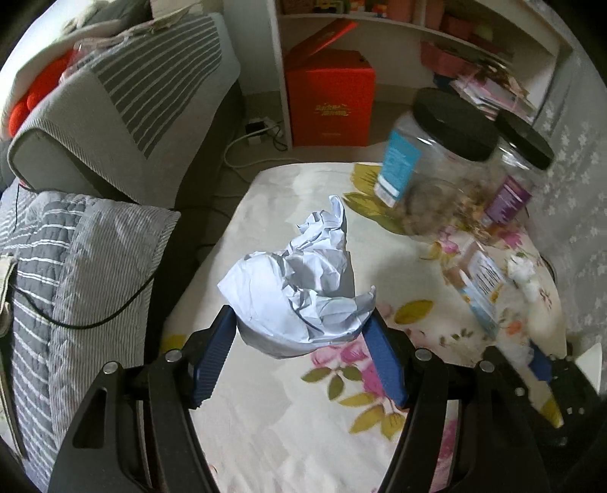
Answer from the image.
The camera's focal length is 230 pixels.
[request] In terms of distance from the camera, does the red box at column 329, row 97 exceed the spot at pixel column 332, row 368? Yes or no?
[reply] Yes
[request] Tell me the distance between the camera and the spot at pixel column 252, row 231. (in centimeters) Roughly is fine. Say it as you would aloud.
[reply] Thirty centimetres
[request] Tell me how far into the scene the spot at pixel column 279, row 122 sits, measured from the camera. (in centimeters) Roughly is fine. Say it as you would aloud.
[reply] Eighty-one centimetres
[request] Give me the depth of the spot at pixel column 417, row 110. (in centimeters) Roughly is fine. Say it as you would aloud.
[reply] Sixteen centimetres
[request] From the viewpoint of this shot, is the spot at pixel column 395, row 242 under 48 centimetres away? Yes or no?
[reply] Yes
